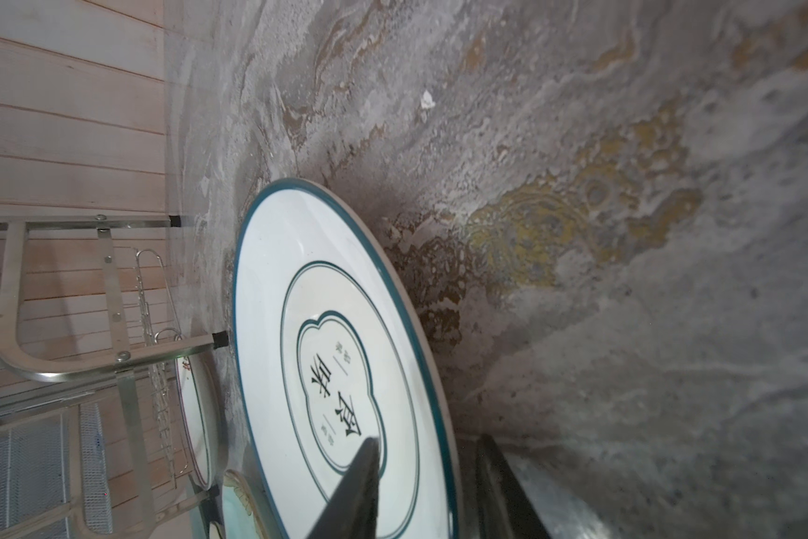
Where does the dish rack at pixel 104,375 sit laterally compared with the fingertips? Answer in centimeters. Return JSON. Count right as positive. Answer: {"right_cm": -29.2}
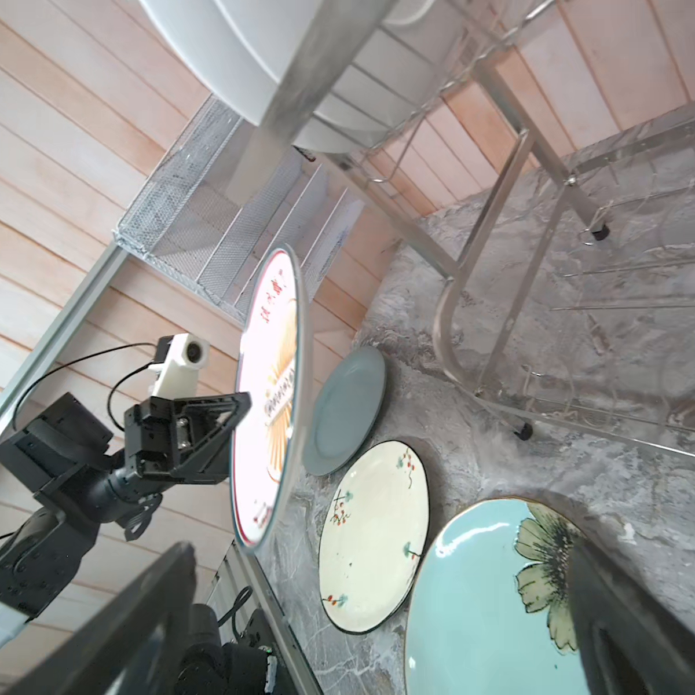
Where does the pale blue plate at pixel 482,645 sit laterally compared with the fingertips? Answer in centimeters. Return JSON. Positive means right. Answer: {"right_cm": 7.8}
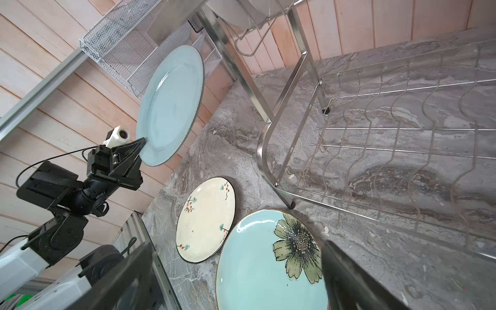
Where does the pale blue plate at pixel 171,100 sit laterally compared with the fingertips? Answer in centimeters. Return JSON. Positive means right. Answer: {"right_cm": -13.5}
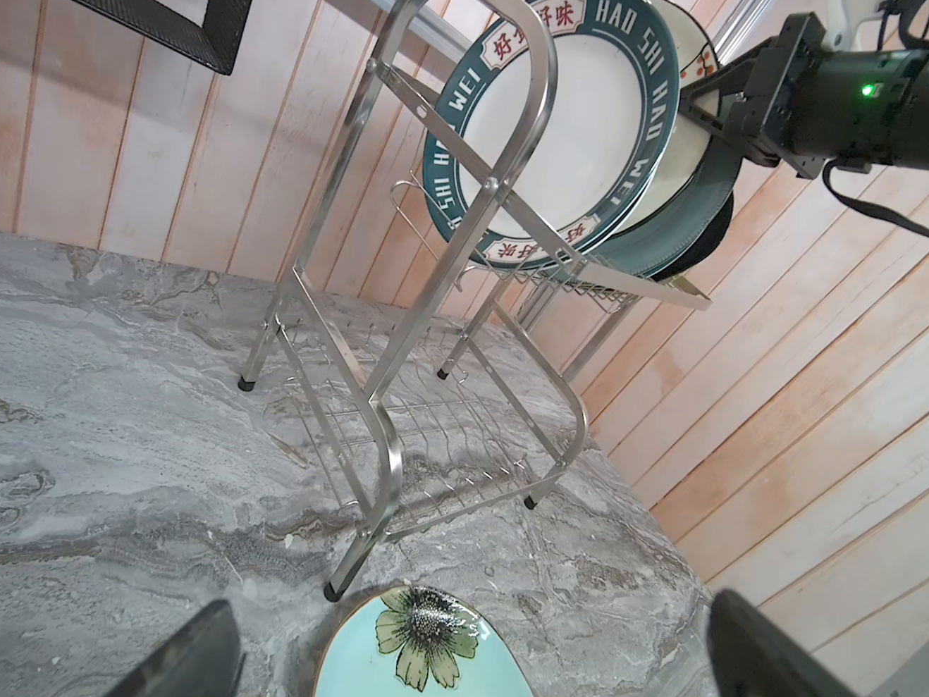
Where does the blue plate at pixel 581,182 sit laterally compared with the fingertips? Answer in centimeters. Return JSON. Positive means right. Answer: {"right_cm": 7.5}
